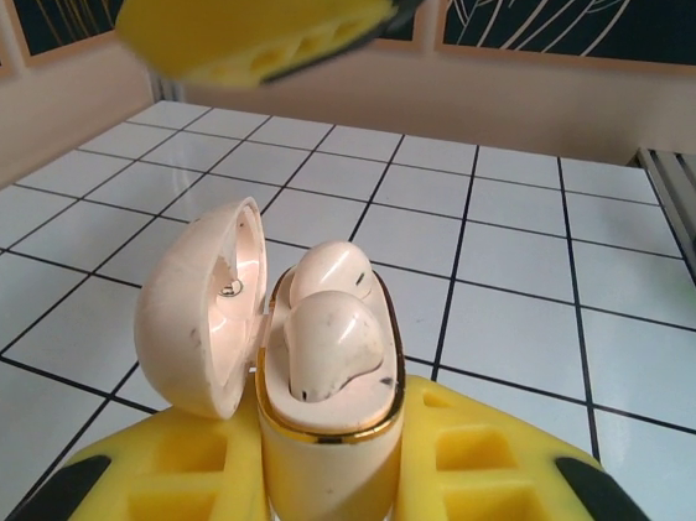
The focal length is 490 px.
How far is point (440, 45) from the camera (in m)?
0.666
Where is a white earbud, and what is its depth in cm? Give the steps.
Position in the image: (332, 329)
Endpoints: (329, 291), (338, 390)
Apparent size = √((338 − 329)² + (390 − 291)²) = 99 px
Actual size ≈ 1.3 cm
Depth = focal length × actual size / apparent size = 490 × 1.3 / 99 = 6.4 cm
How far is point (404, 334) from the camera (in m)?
0.370
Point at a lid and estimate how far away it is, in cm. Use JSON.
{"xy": [200, 329], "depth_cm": 6.1}
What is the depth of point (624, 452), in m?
0.291
